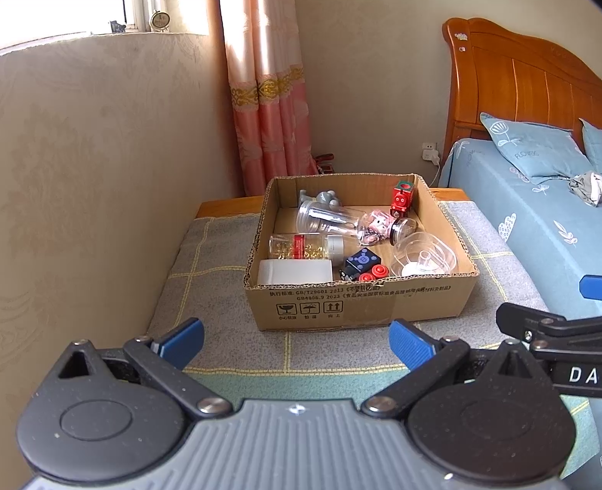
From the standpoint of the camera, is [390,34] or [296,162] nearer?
[296,162]

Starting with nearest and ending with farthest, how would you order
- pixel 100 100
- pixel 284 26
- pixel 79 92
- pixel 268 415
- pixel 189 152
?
pixel 268 415, pixel 79 92, pixel 100 100, pixel 189 152, pixel 284 26

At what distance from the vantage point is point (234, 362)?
29.6cm

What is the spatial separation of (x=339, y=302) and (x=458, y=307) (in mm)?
149

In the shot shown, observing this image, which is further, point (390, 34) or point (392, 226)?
point (390, 34)

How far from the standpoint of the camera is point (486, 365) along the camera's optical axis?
0.225 feet

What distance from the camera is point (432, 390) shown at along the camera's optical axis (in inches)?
2.63

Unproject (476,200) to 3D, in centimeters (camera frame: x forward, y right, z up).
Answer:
(101.2, 72.2, 18.7)

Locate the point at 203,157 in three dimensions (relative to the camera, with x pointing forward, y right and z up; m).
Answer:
(0.575, -0.210, 0.190)

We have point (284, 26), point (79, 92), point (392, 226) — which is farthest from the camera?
point (284, 26)

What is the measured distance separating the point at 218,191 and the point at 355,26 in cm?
104.1

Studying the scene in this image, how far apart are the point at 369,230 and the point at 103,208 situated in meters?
0.362

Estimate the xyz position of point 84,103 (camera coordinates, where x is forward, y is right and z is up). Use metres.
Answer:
(0.208, -0.225, 0.151)

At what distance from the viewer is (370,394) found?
25.8 cm

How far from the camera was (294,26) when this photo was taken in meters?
0.824

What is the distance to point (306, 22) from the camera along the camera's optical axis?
3.315ft

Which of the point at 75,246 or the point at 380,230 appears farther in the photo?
the point at 380,230

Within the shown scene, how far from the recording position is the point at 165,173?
0.412m

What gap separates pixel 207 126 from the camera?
588 millimetres

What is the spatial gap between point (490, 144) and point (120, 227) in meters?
1.443

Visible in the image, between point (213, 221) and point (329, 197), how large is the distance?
20.8 centimetres

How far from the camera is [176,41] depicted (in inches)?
15.41

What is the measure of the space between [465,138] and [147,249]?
1.375 meters
